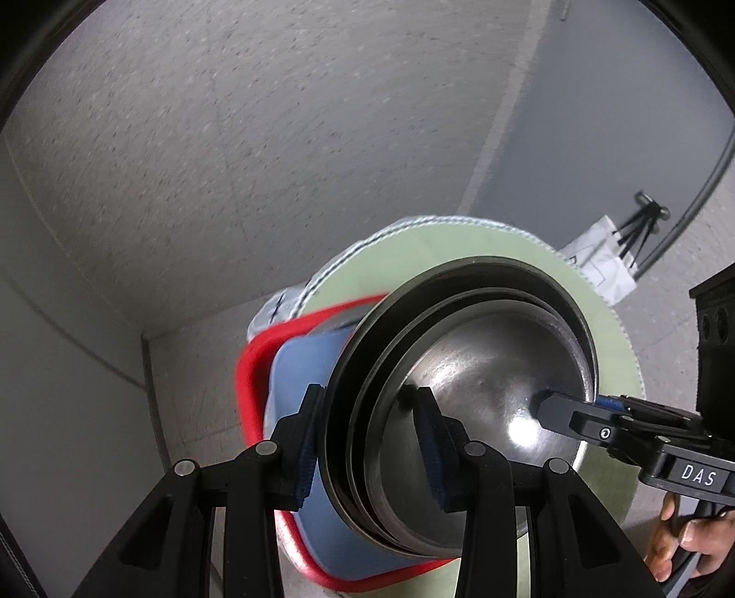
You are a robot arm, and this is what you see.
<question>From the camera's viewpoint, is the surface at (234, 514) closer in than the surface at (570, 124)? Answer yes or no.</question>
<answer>Yes</answer>
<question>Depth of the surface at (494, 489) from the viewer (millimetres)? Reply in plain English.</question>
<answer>60 millimetres or so.</answer>
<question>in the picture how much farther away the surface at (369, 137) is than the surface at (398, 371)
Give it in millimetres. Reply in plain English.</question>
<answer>By about 718 millimetres.</answer>
